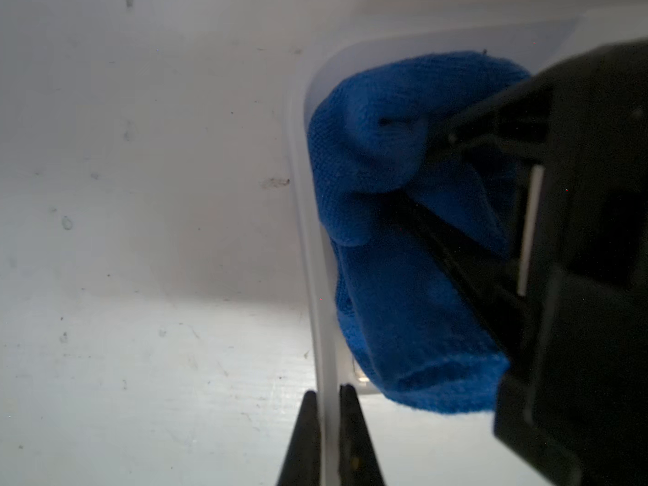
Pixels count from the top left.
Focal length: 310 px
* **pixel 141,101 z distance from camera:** 13.2 cm
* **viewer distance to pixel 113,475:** 15.1 cm
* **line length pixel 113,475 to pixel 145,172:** 13.6 cm
